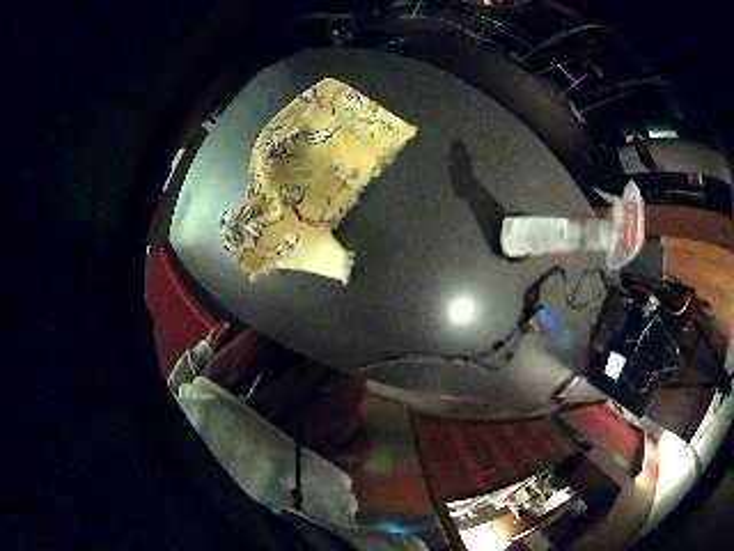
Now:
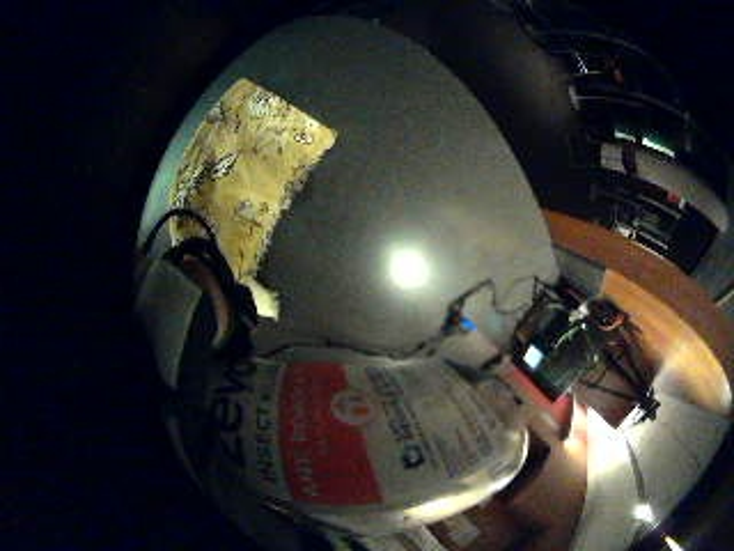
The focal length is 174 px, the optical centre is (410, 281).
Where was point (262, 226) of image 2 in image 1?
[351, 187]
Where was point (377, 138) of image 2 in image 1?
[444, 135]
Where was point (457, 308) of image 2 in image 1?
[533, 297]
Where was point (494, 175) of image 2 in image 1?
[538, 165]
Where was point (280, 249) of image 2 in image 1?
[363, 213]
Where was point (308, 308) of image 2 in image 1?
[382, 278]
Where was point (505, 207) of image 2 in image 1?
[555, 193]
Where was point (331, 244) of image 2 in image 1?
[413, 211]
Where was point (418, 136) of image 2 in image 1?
[473, 134]
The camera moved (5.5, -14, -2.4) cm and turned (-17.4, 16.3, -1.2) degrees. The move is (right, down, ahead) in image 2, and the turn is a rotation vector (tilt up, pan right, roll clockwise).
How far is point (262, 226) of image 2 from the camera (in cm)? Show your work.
In image 1: (351, 187)
Lens distortion: too large to triangulate
Depth by eye ~ 18.1 cm
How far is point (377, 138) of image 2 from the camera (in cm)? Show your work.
In image 1: (444, 135)
Lens distortion: too large to triangulate
Depth by eye ~ 19.9 cm
